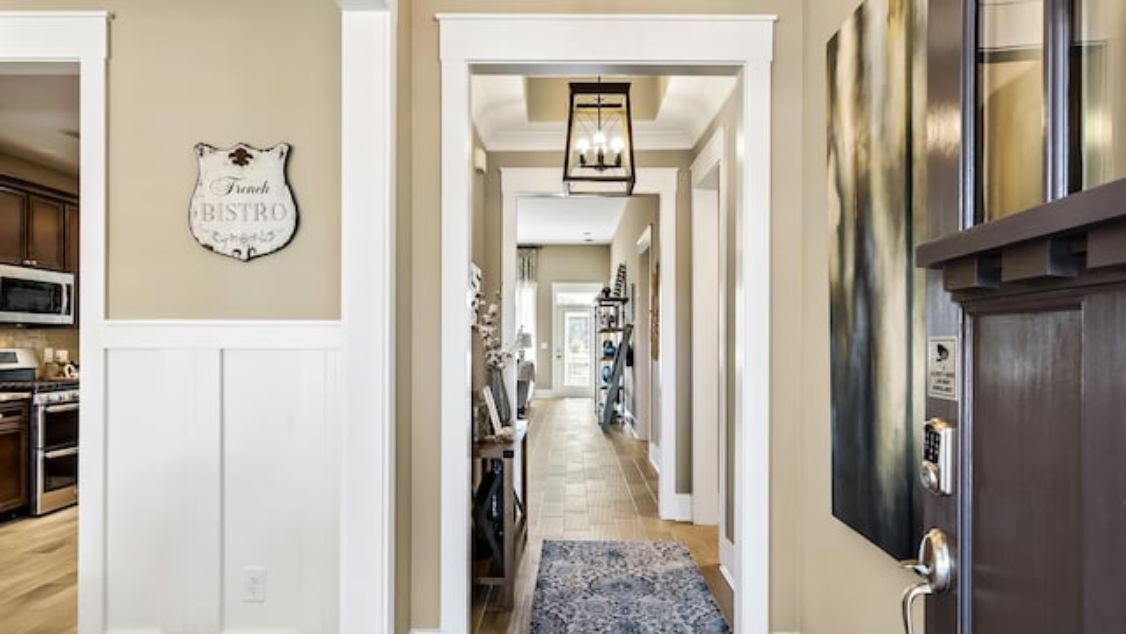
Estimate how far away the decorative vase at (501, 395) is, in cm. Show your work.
Opposite edges: (492, 365), (507, 425)
Actual size ≈ 35.5 cm
Apparent size = √((507 - 492)² + (425 - 365)²) = 62 px
Focal length ≈ 680 px
Distance = focal length × actual size / apparent size = 680 × 35.5 / 62 = 389.4 cm
